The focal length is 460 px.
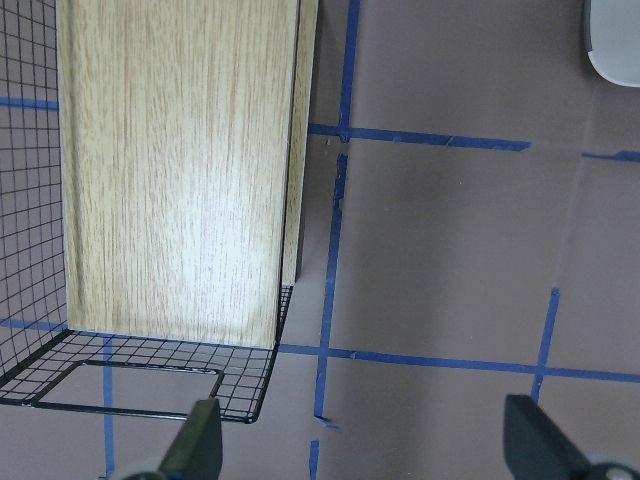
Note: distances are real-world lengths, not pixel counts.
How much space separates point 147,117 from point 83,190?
0.248 ft

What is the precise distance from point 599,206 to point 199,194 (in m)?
0.396

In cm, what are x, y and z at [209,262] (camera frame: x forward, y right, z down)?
(32.8, -8.2, 1.7)

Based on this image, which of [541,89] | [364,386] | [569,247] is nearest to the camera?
[541,89]

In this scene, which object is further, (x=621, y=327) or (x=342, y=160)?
(x=621, y=327)

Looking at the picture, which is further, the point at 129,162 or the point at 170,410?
the point at 170,410

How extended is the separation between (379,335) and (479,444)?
180 mm

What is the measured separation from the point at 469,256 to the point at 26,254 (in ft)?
1.541

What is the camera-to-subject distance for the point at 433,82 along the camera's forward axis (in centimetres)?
44.5

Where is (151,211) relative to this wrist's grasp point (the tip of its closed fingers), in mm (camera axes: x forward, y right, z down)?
(152, -128, -77)

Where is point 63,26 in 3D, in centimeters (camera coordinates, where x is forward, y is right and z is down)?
(29.1, -16.5, -13.5)

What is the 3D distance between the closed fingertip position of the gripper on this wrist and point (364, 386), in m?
0.375

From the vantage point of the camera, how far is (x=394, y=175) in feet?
1.527

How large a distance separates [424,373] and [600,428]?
215 mm

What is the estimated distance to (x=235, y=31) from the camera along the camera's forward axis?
29.0 centimetres

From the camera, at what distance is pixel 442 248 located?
0.482 meters

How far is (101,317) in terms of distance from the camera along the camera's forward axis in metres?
0.348

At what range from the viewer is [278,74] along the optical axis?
31.2 cm

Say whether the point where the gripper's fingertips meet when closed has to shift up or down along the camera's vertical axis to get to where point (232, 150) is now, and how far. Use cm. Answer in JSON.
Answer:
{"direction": "up", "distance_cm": 11.8}

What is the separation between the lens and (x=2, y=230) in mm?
448

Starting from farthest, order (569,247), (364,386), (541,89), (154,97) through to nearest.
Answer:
(364,386), (569,247), (541,89), (154,97)

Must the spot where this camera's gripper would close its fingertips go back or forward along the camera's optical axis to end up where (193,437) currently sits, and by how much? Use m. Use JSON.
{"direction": "back", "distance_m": 0.037}

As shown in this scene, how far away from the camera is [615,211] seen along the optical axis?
47.0cm

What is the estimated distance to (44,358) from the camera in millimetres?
488

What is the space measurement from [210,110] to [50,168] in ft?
0.893

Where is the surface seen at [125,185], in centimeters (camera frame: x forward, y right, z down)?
(31.1, -13.4, -3.6)

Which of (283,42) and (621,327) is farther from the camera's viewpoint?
(621,327)
